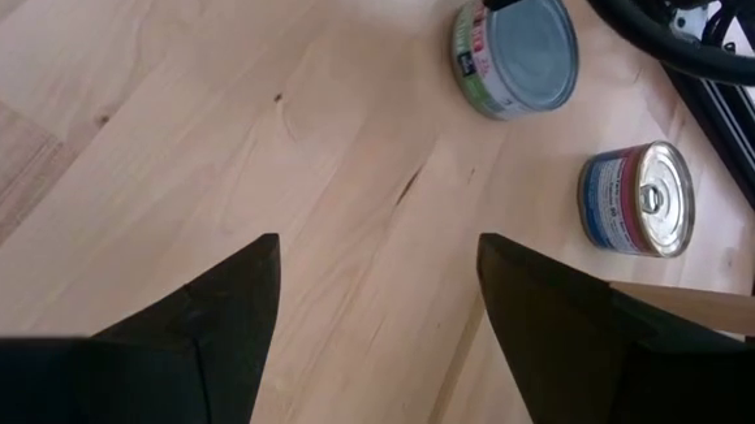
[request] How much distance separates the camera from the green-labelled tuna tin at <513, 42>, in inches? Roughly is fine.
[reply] 10
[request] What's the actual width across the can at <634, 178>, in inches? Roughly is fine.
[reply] 4
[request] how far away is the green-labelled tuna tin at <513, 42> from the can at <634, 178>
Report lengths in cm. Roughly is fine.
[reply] 14
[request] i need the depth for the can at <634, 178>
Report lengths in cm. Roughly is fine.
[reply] 29
